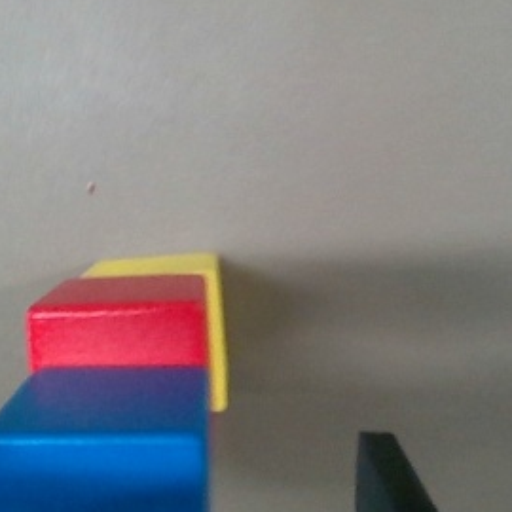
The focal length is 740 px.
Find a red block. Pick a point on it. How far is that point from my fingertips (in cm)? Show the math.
Where the fingertips would meet: pixel (149, 452), depth ≈ 16.4 cm
Red block: pixel (93, 319), depth ≈ 20.4 cm
Ahead = object depth − fingertip depth = 20.4 − 16.4 = 4.0 cm
Right of the fingertips ≈ -1.8 cm
Down from the fingertips ≈ -2.2 cm
Straight-line distance = √(ahead² + right² + down²) = √(4.0² + (-1.8)² + (-2.2)²) = 4.9 cm
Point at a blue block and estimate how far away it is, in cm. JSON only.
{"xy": [90, 461], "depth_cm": 15.3}
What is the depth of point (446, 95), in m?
0.293
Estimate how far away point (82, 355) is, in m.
0.204
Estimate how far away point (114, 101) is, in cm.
29.8
